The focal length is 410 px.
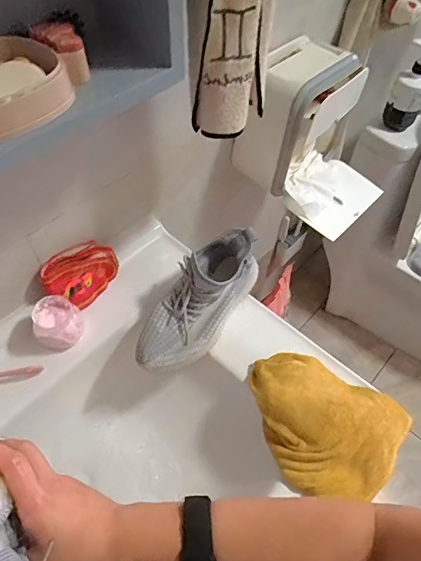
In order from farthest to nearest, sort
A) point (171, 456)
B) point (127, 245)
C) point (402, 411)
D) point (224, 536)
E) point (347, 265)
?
1. point (347, 265)
2. point (127, 245)
3. point (171, 456)
4. point (402, 411)
5. point (224, 536)

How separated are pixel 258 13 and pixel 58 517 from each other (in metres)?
0.502

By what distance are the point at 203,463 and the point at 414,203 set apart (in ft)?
2.870

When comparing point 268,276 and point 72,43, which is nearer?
point 72,43

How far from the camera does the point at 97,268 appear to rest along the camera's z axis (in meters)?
0.632

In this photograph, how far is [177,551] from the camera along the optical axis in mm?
330

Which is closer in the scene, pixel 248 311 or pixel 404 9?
pixel 248 311

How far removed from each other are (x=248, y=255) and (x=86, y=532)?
396 millimetres

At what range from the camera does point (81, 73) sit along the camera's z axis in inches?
14.69

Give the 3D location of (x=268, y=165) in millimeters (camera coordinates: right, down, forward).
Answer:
(107, -211, 756)

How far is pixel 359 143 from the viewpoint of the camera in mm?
1033

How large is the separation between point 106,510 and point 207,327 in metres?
0.282

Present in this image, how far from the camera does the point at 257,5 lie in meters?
0.411

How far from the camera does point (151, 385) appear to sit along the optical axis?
0.651 m

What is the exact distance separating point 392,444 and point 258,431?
0.559 feet

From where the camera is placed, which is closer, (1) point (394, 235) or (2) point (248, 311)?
(2) point (248, 311)

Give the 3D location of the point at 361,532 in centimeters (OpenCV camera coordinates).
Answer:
(11.2, 18.7, 30.5)

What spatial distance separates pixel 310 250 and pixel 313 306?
24.3 centimetres

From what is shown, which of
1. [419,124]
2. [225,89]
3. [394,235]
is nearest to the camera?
[225,89]

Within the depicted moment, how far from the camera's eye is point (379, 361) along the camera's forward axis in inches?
58.52

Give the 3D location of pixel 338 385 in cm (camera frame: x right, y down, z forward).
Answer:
(16.8, 13.8, 53.9)

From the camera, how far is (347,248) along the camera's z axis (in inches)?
52.81

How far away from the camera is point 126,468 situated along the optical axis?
62.0 centimetres
